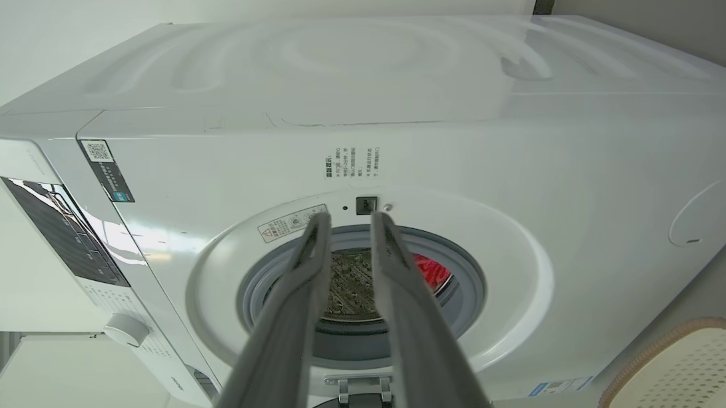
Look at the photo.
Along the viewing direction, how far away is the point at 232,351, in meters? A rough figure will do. 0.51 meters
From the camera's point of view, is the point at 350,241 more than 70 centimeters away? no
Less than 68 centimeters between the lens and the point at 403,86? yes
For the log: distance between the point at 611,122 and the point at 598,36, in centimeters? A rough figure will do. 37 centimeters
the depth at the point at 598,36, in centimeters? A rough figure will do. 54 centimeters
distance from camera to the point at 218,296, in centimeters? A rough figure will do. 42 centimeters
